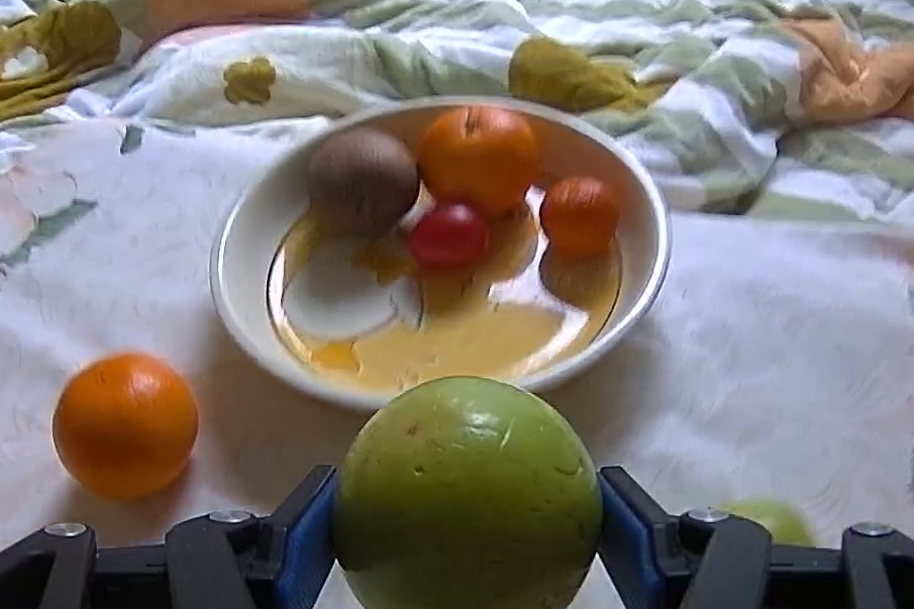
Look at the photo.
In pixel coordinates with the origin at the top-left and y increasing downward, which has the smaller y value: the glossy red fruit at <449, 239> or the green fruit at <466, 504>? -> the glossy red fruit
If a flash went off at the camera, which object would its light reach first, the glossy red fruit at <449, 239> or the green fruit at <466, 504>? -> the green fruit
